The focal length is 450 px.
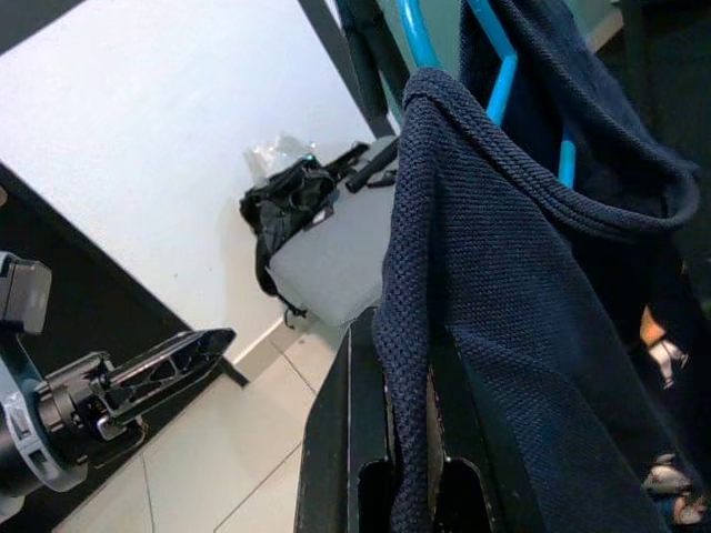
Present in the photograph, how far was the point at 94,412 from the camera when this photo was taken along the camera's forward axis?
0.702ft

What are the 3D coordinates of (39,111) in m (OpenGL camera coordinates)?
(-0.667, 0.318, -0.952)

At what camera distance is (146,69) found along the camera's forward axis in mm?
1018

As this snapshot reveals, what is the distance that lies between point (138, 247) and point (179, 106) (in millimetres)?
361

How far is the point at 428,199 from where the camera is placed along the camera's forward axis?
8.9 centimetres

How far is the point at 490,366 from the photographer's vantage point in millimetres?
102

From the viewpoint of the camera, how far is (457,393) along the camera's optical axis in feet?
0.24

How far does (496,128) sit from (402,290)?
0.05 meters

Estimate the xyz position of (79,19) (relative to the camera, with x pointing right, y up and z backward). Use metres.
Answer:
(-0.574, 0.505, -0.938)

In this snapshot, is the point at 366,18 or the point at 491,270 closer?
the point at 491,270

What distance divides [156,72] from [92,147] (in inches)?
8.74

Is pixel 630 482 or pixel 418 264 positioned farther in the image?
pixel 630 482

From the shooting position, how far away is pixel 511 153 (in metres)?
0.11

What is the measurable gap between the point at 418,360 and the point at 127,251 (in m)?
1.19

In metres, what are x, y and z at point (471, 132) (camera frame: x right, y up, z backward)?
(0.026, 0.029, -0.100)

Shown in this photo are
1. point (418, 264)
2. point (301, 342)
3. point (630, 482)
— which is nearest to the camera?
point (418, 264)

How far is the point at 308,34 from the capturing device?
1.17 m

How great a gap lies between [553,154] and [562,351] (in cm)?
8.0

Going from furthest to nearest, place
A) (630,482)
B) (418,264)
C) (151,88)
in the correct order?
(151,88) > (630,482) > (418,264)

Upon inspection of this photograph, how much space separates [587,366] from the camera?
4.82 inches

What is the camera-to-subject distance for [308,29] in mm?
1167

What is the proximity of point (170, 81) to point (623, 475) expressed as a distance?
1160 mm

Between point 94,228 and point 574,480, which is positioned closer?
point 574,480
